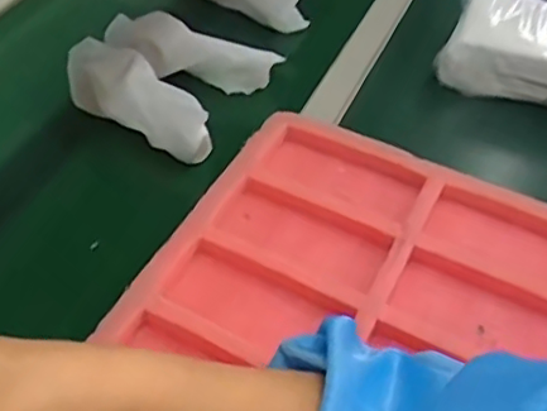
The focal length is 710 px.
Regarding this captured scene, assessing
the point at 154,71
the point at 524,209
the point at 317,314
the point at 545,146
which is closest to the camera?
the point at 317,314

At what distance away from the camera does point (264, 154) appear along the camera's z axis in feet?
2.13

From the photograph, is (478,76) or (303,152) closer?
(303,152)

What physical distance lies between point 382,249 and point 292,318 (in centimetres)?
9.6

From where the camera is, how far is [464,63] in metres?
0.76

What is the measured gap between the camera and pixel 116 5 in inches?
55.72

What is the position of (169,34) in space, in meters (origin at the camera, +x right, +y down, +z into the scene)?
(-0.112, -0.184, 0.755)

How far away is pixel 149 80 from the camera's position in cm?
69.2

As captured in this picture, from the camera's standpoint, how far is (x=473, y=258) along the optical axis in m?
0.59

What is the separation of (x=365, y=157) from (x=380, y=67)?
0.20 m

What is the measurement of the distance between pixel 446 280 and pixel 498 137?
0.983ft

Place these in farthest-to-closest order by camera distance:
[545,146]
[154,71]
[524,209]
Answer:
[545,146] > [154,71] > [524,209]

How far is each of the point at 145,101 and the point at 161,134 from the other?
0.04m

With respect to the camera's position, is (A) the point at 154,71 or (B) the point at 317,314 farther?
(A) the point at 154,71

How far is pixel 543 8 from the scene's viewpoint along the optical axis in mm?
768

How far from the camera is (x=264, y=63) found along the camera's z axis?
75.7 centimetres

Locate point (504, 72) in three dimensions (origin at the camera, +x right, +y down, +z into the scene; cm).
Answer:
(24.2, -13.9, 75.5)

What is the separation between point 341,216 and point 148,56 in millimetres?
284

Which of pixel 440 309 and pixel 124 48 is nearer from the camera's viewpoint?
pixel 440 309

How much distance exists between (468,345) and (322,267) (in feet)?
0.40

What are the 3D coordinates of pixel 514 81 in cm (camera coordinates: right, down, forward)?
(25.2, -13.0, 75.6)

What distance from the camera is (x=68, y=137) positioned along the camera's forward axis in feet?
2.42

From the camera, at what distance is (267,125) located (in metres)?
0.67
